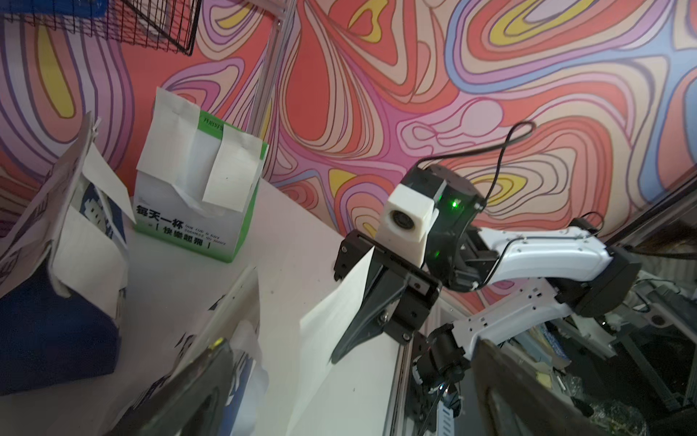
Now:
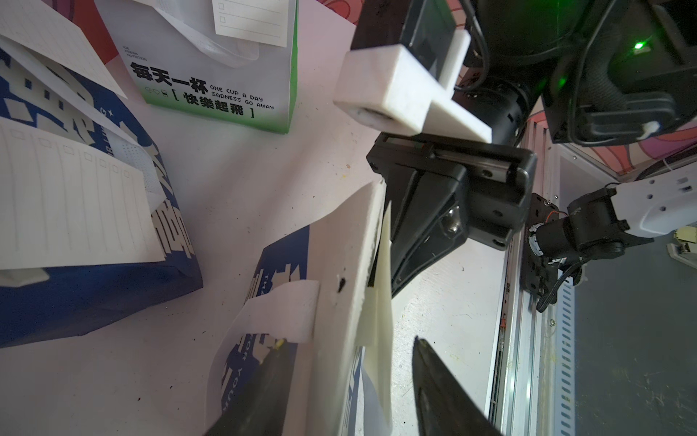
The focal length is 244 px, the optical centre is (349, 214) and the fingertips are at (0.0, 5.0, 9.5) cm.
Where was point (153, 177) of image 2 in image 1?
[126, 270]
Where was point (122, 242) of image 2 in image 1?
[103, 296]
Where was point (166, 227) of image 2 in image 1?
[116, 307]
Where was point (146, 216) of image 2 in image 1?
[118, 287]
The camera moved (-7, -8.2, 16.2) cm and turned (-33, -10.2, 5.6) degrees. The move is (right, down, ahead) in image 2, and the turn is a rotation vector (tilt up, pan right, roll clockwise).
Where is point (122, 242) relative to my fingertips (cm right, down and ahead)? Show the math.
Same point in image 1: (103, 296)
Lens distortion: small, but non-square pixels can throw off triangulation
Depth ≈ 15.6 cm
Right of the camera = (x - centre x) · depth / focal length = (122 - 349) · 15.6 / 244 = -14.5 cm
Down from the camera = (y - centre y) · depth / focal length = (242 - 214) · 15.6 / 244 = 1.8 cm
Offset = (right, down, depth) - fingertips = (-14.5, 1.8, 15.6) - (0.0, 5.0, 9.5) = (-14.5, -3.2, 6.1) cm
Between the fingers? no
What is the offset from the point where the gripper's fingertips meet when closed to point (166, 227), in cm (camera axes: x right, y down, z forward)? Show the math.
Same point in image 1: (116, 307)
Lens distortion: small, but non-square pixels can throw off triangulation
Depth ≈ 24.0 cm
Right of the camera = (x - centre x) · depth / focal length = (166 - 349) · 24.0 / 244 = -18.0 cm
Down from the camera = (y - centre y) · depth / focal length = (227 - 214) · 24.0 / 244 = 1.3 cm
Offset = (right, down, depth) - fingertips = (-18.0, 1.3, 24.0) - (0.0, 5.0, 9.5) = (-18.0, -3.7, 14.5) cm
Between the fingers? no
